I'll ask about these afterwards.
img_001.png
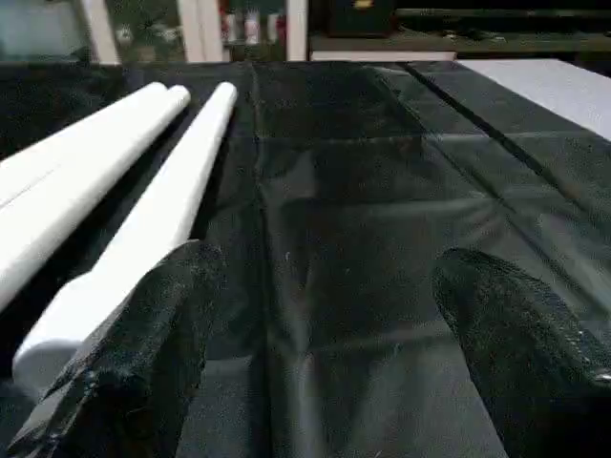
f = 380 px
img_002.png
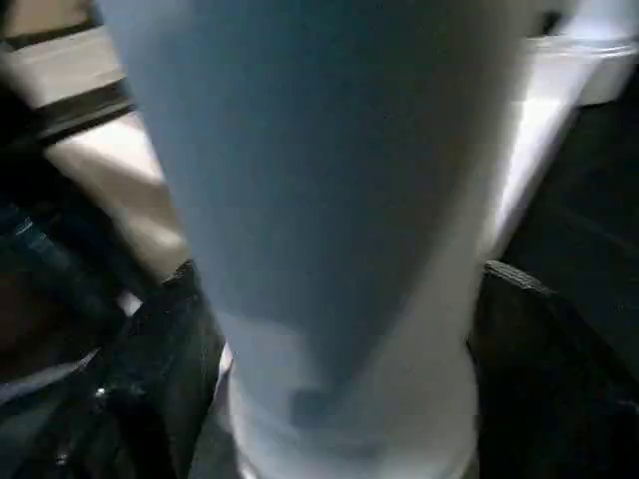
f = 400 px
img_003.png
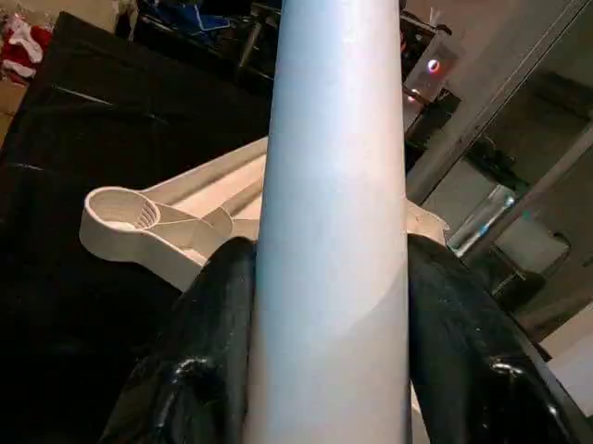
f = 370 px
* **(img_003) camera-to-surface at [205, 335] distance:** 7 cm
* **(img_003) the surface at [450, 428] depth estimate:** 7 cm
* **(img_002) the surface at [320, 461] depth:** 7 cm
